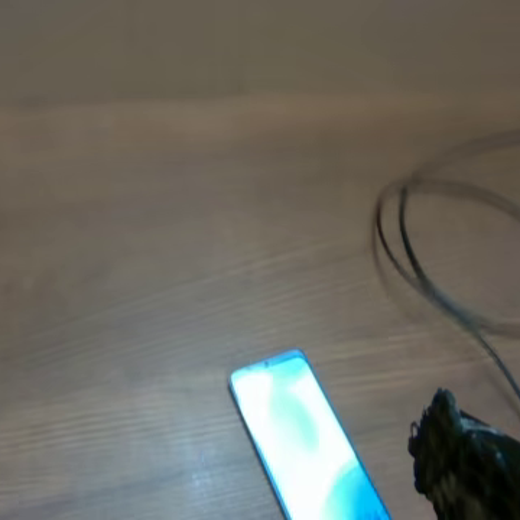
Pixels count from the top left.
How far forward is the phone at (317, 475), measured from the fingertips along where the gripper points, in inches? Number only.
7.3
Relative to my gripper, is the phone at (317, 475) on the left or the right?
right
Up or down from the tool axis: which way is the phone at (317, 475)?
down
